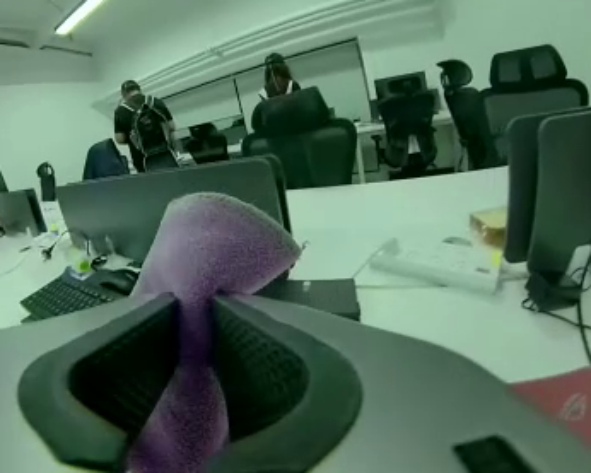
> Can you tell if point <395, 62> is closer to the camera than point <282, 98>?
Nope
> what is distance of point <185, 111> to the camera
3.62 metres
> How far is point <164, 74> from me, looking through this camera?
2.79 metres
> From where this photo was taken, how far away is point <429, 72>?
2.66 metres
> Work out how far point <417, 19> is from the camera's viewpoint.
2.40 metres
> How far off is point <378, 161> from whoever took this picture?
2.77 metres
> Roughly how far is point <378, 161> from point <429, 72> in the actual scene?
1.25 metres
